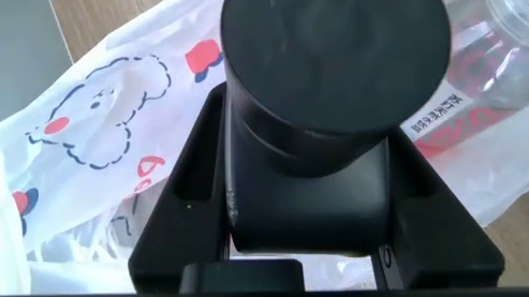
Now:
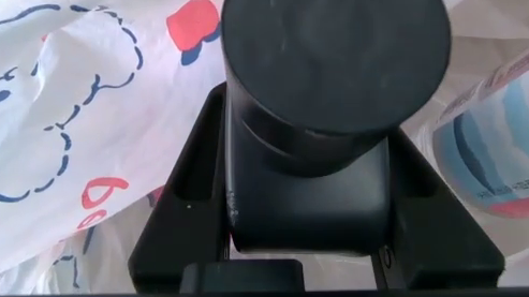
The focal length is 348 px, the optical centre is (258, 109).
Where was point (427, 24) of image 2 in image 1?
on the gripper
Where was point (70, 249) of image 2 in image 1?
[122, 210]
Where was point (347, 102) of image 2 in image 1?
on the gripper
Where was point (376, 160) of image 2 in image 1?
on the gripper
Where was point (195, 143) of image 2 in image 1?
on the gripper
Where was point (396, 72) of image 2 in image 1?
on the gripper
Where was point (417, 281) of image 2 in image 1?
on the gripper
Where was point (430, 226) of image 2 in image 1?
on the gripper
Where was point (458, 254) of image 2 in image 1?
on the gripper
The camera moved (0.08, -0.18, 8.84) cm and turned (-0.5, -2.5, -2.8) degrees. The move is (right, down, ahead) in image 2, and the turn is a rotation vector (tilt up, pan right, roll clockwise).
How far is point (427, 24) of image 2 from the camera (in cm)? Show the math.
Match in image 1: it moves with the camera, so can't triangulate
Estimated depth ~ 5.4 cm
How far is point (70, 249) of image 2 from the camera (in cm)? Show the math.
Match in image 1: (122, 210)
Lens distortion: small
With the camera's turn undone = (122, 210) rotated by (0.5, 2.5, 2.8) degrees = (135, 199)
Parallax in x = 135 - 70 = 65 px
Pixels from centre = 135 - 258 = -123 px
Depth = (focal length * move right - pixels from centre * move ahead) / parallax = (348 * 0.08 - (-123) * 8.84) / 65 = (27.84 - (-1087.32)) / 65 = 1115.16 / 65 = 17.2 cm
